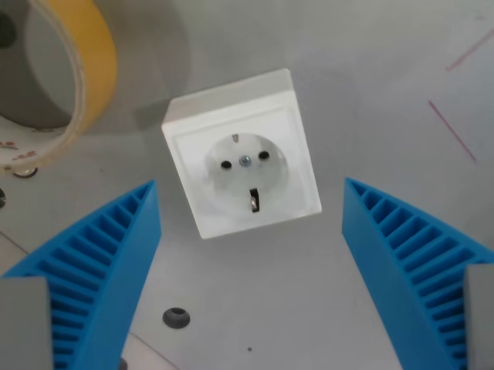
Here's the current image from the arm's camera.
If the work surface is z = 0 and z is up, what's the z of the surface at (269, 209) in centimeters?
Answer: 5.0cm.
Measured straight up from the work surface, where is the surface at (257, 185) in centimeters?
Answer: 3.5cm.
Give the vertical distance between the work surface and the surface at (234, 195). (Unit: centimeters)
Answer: 4.0cm.
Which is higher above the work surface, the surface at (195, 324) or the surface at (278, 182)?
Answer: The surface at (278, 182).
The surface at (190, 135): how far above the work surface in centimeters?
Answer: 4.7cm.
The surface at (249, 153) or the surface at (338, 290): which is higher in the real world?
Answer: The surface at (249, 153).
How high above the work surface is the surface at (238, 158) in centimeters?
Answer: 3.3cm.
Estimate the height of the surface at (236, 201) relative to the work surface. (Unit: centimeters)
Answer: 4.3cm.
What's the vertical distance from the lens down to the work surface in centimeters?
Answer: 24.4cm.
